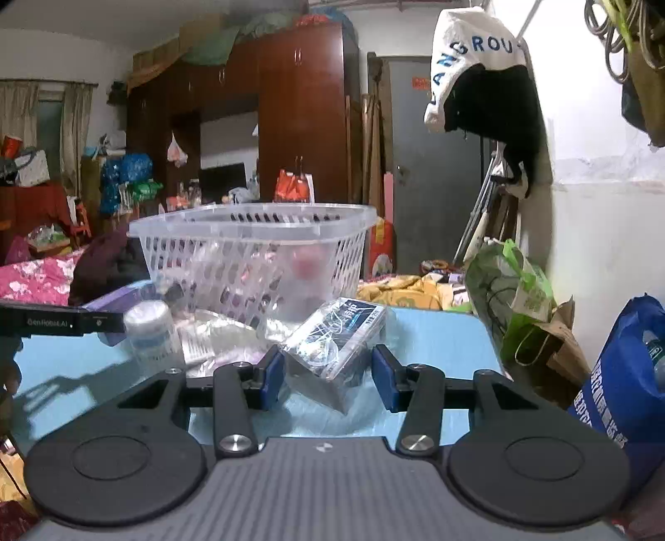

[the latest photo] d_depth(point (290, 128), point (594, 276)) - 1.72 metres
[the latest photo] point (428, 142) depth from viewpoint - 2.29 metres
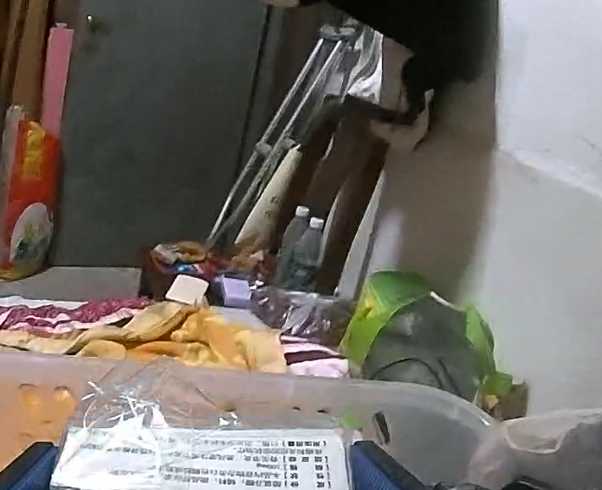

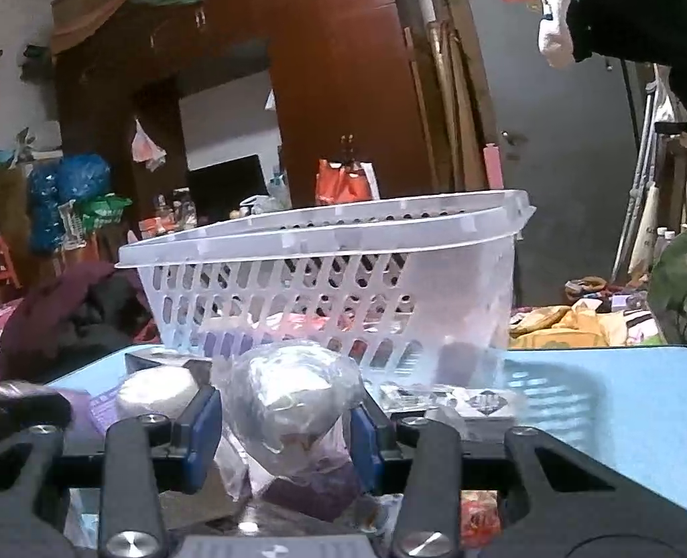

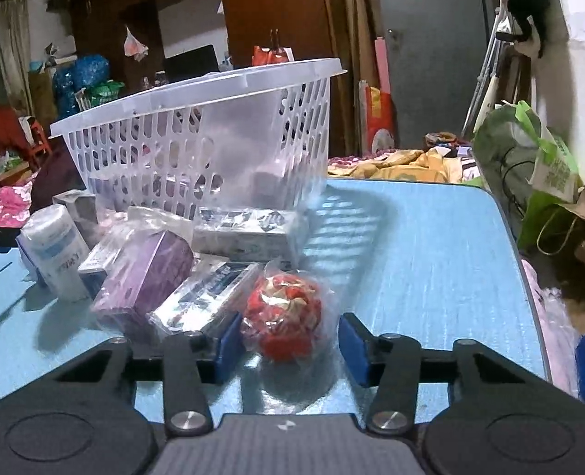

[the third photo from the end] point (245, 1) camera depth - 2.40 metres
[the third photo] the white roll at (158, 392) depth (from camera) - 0.19 metres
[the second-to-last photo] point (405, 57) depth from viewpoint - 2.22 metres
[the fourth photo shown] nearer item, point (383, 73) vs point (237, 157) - point (237, 157)
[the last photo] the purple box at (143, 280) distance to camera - 0.16 metres
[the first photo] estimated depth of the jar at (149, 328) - 0.21 metres
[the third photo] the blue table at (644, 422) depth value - 0.25 metres
